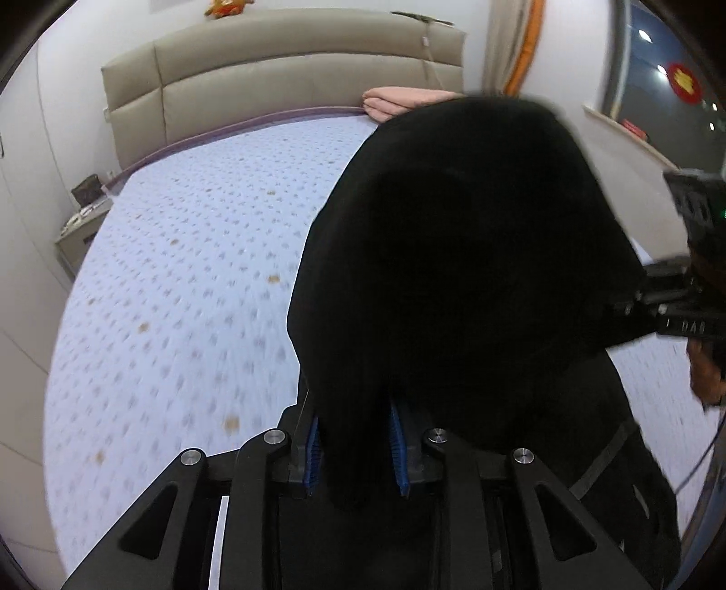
closer one? the floral bedspread at pixel <182, 282> / the point at <162, 208> -> The floral bedspread at pixel <182, 282>.
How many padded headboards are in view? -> Just one.
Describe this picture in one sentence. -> A black cloth item is held up in front of a gripper's jaws, with a bed covered in a pale patterned sheet and a padded beige headboard behind it.
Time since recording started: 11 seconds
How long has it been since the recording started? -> It has been 11 seconds since the recording started.
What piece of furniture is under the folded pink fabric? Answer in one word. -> Bed
